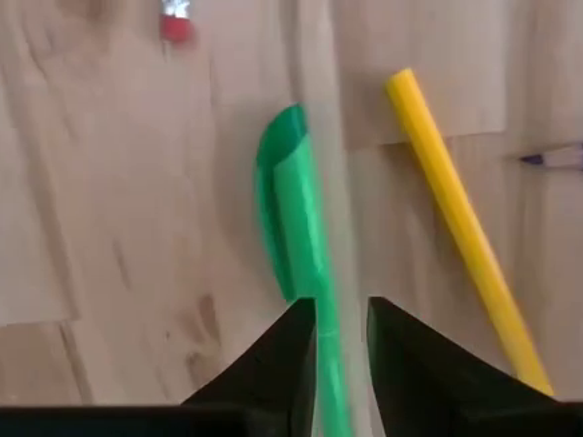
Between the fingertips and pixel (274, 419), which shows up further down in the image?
pixel (274, 419)
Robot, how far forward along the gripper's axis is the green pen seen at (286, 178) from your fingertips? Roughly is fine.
approx. 2 cm
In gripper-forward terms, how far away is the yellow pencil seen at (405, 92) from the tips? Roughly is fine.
approx. 2 cm
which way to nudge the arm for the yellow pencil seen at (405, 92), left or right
right
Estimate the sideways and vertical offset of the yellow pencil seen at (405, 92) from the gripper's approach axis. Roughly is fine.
right: 2 cm / up: 5 cm
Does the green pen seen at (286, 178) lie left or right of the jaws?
left
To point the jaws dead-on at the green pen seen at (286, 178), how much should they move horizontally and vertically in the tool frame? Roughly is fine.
left: 2 cm / up: 3 cm
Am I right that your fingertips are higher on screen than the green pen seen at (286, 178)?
no
